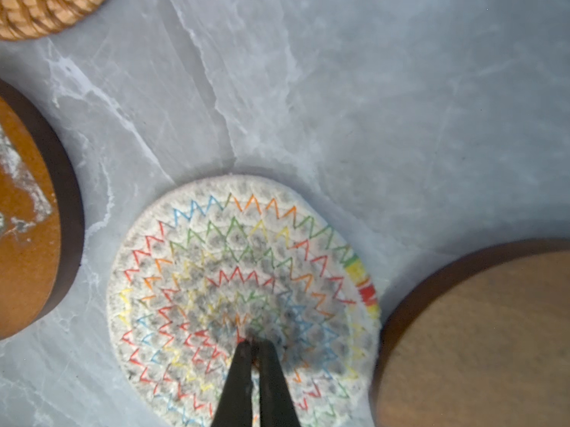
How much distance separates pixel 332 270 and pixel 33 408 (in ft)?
0.530

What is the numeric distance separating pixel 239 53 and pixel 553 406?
0.476 feet

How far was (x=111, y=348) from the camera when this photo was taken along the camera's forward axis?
109mm

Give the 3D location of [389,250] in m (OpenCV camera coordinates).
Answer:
(0.036, 0.012, 0.095)

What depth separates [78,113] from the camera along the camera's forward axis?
3.59 inches

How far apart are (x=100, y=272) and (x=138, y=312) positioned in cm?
2.5

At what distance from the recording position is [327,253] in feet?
0.292

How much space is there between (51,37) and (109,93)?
0.098 feet

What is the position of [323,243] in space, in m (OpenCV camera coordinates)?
(0.012, 0.009, 0.089)

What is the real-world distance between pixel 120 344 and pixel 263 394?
0.069 meters

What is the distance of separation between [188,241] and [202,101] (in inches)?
1.87

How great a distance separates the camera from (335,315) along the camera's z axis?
93mm

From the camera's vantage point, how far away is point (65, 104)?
0.298 ft

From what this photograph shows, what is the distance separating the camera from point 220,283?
9.4 centimetres

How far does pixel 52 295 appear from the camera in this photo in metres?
0.096

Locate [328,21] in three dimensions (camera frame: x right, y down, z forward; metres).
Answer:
(0.014, -0.057, 0.083)

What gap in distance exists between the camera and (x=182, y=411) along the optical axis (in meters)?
0.105

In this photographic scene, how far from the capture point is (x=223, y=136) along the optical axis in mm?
90
